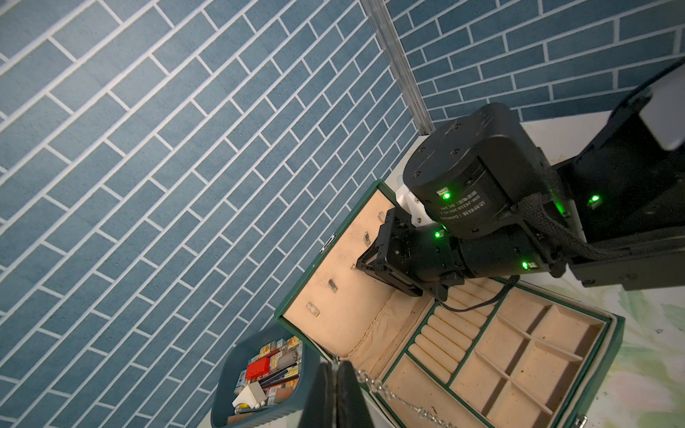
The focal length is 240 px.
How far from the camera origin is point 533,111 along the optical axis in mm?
549

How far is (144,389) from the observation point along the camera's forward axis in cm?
49.3

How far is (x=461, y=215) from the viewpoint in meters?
0.140

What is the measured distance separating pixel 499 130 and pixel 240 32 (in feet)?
1.794

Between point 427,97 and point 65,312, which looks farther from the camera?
point 427,97

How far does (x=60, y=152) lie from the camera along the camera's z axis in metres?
0.375

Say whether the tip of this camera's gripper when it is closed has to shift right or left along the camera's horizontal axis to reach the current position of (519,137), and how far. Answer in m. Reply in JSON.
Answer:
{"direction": "right", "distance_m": 0.092}

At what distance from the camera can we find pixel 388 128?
2.340ft

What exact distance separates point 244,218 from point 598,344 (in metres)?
0.576

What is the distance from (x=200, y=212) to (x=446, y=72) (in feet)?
2.198

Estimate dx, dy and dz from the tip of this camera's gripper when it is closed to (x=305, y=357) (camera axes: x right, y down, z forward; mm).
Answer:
(-53, 164, 337)

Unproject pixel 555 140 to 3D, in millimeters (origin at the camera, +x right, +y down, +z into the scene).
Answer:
(423, -161, 460)

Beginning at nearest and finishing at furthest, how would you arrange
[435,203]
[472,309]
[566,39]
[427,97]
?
1. [435,203]
2. [472,309]
3. [566,39]
4. [427,97]

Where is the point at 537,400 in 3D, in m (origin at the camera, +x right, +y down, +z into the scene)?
(0.200, 0.157, 0.235)

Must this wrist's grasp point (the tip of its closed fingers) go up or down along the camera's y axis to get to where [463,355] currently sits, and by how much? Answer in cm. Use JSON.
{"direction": "down", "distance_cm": 9.2}

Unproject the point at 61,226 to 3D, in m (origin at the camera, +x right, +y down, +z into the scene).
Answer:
(-0.442, -0.007, 0.387)

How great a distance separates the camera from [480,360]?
11.01 inches

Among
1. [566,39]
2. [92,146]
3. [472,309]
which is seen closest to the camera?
[472,309]

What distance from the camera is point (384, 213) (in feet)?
1.170

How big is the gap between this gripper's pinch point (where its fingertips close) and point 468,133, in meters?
0.130

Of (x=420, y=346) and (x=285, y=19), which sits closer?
(x=420, y=346)

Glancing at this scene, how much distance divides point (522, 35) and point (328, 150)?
0.443 metres

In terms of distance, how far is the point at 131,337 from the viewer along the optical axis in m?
0.466

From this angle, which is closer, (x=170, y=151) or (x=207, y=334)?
(x=170, y=151)

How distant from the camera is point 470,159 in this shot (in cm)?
12.4

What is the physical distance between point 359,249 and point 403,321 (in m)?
0.116

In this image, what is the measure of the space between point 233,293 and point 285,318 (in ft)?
1.058
